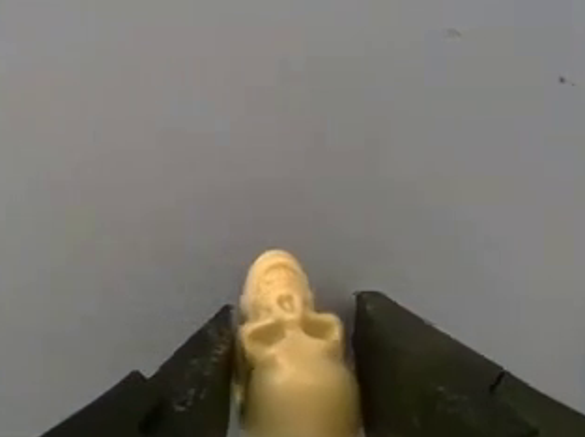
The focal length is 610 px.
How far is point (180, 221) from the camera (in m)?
0.109
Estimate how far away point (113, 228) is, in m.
0.108
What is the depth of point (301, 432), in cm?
8.5
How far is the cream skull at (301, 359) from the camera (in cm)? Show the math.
True span ~ 1.7 cm
Endpoints: (238, 359), (350, 359)
Span in pixels = 350 - 238 = 112 px
Depth = focal length * true span / span in pixels = 610 * 1.7 / 112 = 9.3 cm
